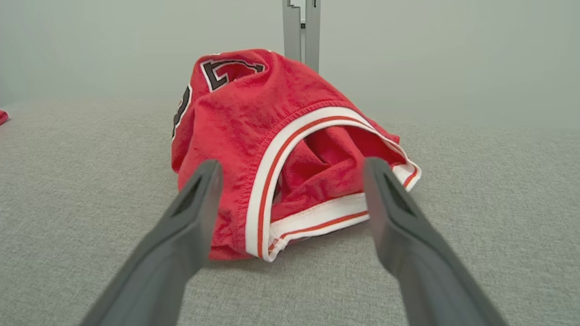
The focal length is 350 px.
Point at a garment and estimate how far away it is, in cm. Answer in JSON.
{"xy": [265, 119], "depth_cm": 26.4}
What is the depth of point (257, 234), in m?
0.234
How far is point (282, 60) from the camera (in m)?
0.285
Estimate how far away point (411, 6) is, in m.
0.688
